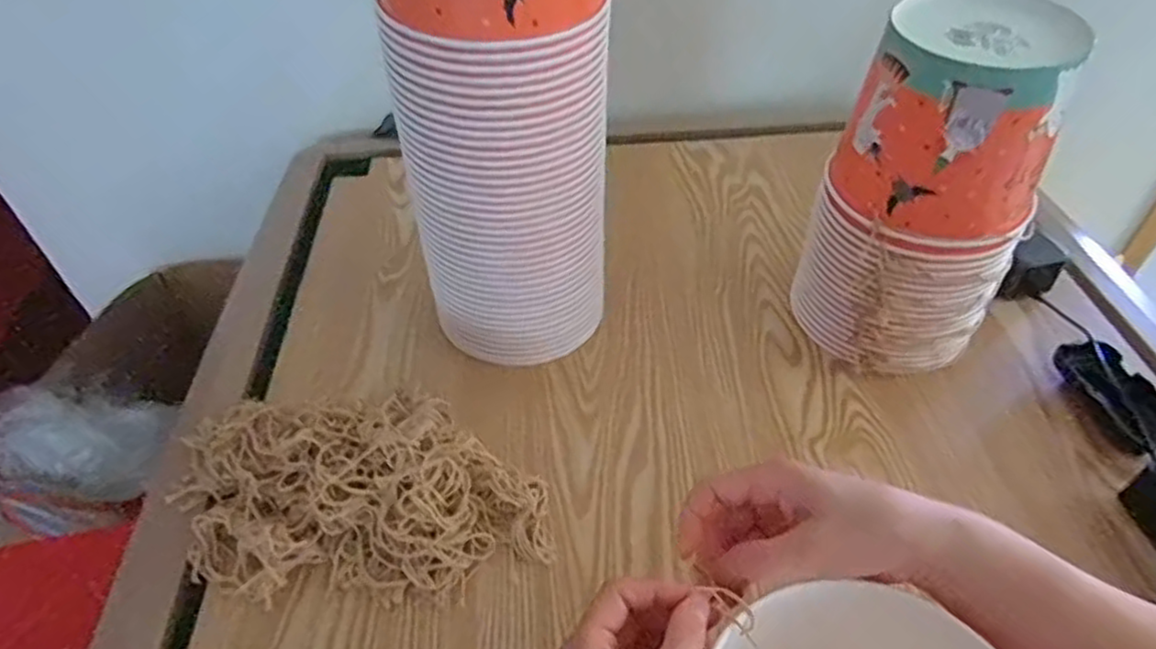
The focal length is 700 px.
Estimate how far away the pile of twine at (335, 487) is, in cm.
52.2
